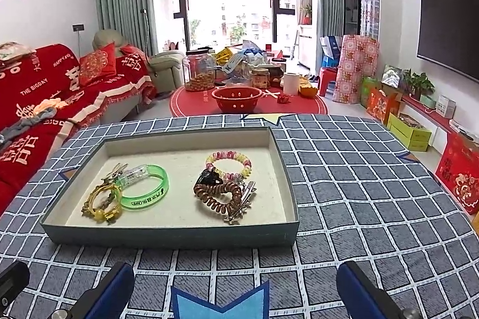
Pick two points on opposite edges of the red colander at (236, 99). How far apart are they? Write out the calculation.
True span: about 14.4 cm
Endpoints: (215, 99), (258, 99)
Apparent span = 258 - 215 = 43 px
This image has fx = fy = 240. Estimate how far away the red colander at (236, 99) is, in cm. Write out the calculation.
Depth = focal length * true span / apparent span = 240 * 14.4 / 43 = 80.4 cm
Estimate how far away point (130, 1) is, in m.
2.233
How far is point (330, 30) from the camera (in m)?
2.558
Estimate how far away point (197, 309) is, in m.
0.184
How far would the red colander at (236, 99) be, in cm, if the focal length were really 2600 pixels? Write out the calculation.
Depth = focal length * true span / apparent span = 2600 * 14.4 / 43 = 870.7 cm
